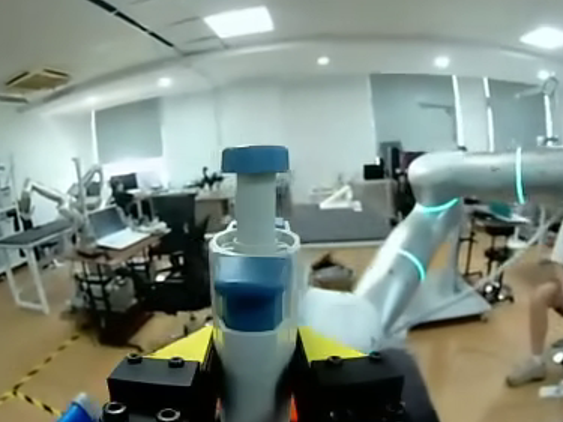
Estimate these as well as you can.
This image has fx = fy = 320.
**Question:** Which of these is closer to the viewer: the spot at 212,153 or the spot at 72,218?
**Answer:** the spot at 72,218

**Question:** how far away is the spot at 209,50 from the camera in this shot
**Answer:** 3.49 metres

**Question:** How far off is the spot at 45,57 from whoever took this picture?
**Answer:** 2.40 metres

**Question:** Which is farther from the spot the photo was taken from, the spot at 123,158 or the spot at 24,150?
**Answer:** the spot at 123,158

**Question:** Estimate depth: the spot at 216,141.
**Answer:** 5.29 metres

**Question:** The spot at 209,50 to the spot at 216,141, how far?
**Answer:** 1.99 metres

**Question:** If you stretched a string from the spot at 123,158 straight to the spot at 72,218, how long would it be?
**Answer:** 3.46 metres

